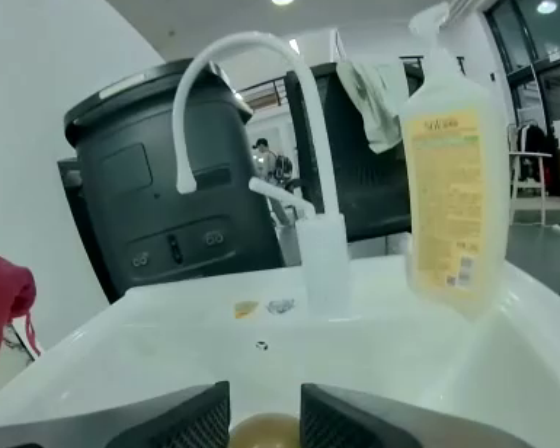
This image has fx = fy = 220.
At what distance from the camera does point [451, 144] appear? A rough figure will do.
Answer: The distance between the lens and point [451, 144] is 18 centimetres.
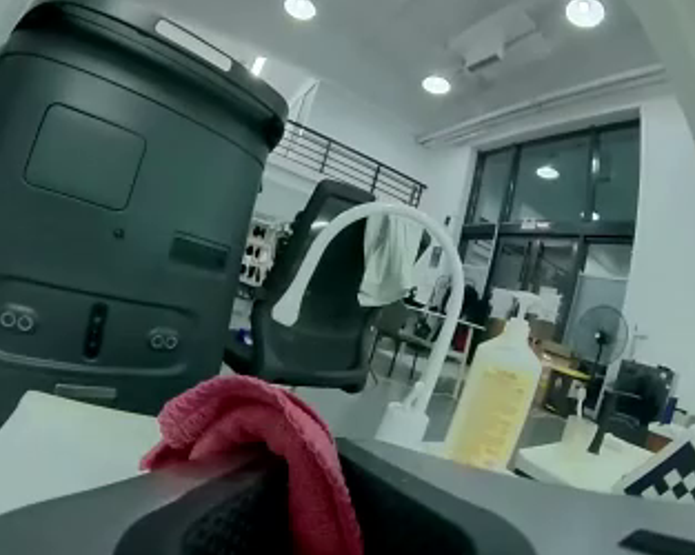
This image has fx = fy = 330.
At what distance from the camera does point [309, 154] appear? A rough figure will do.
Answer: The distance between the lens and point [309, 154] is 598 centimetres.
